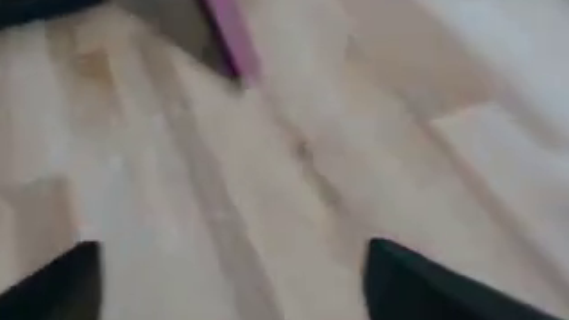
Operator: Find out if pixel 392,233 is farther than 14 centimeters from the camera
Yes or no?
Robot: Yes
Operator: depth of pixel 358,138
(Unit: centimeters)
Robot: 36.3 centimeters
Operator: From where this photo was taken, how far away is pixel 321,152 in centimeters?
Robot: 35.3 centimeters
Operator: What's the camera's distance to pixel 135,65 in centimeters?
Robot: 41.7 centimeters
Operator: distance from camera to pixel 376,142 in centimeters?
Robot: 36.1 centimeters
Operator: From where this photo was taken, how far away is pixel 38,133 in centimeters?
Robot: 36.4 centimeters
